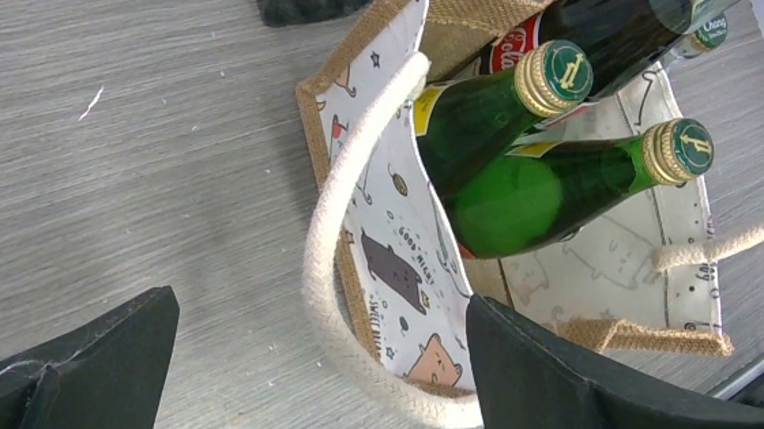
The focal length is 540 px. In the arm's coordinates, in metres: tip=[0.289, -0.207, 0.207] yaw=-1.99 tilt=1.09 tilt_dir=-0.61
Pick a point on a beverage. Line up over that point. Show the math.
Beverage: pixel (625, 19)
Going straight down, the gripper lands at: (317, 302)
Gap right in the image ≈ 0.139 m
Gap up in the image ≈ 0.125 m
Image right, in the arm's axes = (cos(yaw), sin(yaw)) = (cos(-1.99), sin(-1.99)) = (-0.407, -0.913)
Image up, in the arm's axes = (-sin(yaw), cos(yaw)) = (0.913, -0.407)
Move = gap right · image right + gap up · image up = 0.139 · (-0.407, -0.913) + 0.125 · (0.913, -0.407) = (0.058, -0.178) m
Target = tip + move = (0.289, -0.207) + (0.058, -0.178) = (0.347, -0.385) m
Length of the move = √(0.058² + (-0.178)²) = 0.187 m
Already lined up (within 0.02 m)? 0.187 ≥ 0.02, so no
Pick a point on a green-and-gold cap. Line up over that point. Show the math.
Green-and-gold cap: pixel (553, 74)
Going straight down, the gripper lands at: (317, 302)
Gap right in the image ≈ 0.095 m
Gap up in the image ≈ 0.089 m
Image right, in the arm's axes = (cos(yaw), sin(yaw)) = (cos(-1.99), sin(-1.99)) = (-0.407, -0.913)
Image up, in the arm's axes = (-sin(yaw), cos(yaw)) = (0.913, -0.407)
Move = gap right · image right + gap up · image up = 0.095 · (-0.407, -0.913) + 0.089 · (0.913, -0.407) = (0.043, -0.123) m
Target = tip + move = (0.289, -0.207) + (0.043, -0.123) = (0.332, -0.330) m
Length of the move = √(0.043² + (-0.123)²) = 0.130 m
Already lined up (within 0.02 m)? 0.130 ≥ 0.02, so no
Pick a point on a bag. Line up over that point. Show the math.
Bag: pixel (632, 285)
Going straight down, the gripper lands at: (317, 302)
Gap right in the image ≈ 0.222 m
Gap up in the image ≈ 0.020 m
Image right, in the arm's axes = (cos(yaw), sin(yaw)) = (cos(-1.99), sin(-1.99)) = (-0.407, -0.913)
Image up, in the arm's axes = (-sin(yaw), cos(yaw)) = (0.913, -0.407)
Move = gap right · image right + gap up · image up = 0.222 · (-0.407, -0.913) + 0.020 · (0.913, -0.407) = (-0.072, -0.211) m
Target = tip + move = (0.289, -0.207) + (-0.072, -0.211) = (0.217, -0.418) m
Length of the move = √((-0.072)² + (-0.211)²) = 0.223 m
Already lined up (within 0.02 m)? 0.223 ≥ 0.02, so no
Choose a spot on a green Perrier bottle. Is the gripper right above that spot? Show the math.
Green Perrier bottle: pixel (538, 191)
Going straight down, the gripper lands at: (317, 302)
Gap right in the image ≈ 0.151 m
Gap up in the image ≈ 0.067 m
Image right, in the arm's axes = (cos(yaw), sin(yaw)) = (cos(-1.99), sin(-1.99)) = (-0.407, -0.913)
Image up, in the arm's axes = (-sin(yaw), cos(yaw)) = (0.913, -0.407)
Move = gap right · image right + gap up · image up = 0.151 · (-0.407, -0.913) + 0.067 · (0.913, -0.407) = (0.000, -0.165) m
Target = tip + move = (0.289, -0.207) + (0.000, -0.165) = (0.289, -0.372) m
Length of the move = √(0.000² + (-0.165)²) = 0.165 m
Lined up (within 0.02 m)? 0.165 ≥ 0.02, so no
